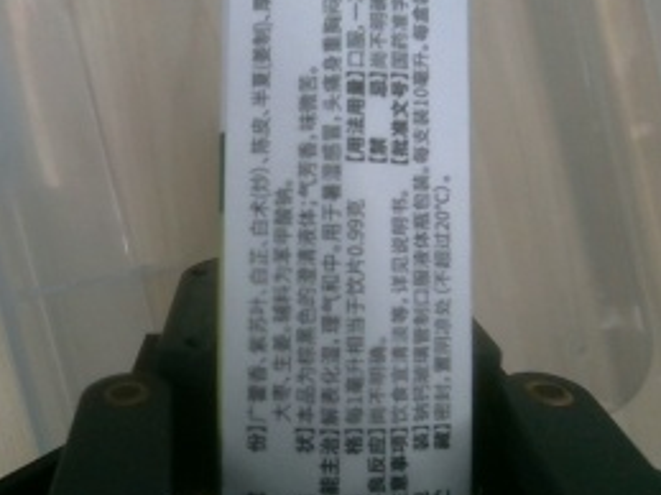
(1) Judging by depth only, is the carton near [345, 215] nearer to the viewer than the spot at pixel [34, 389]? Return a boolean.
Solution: True
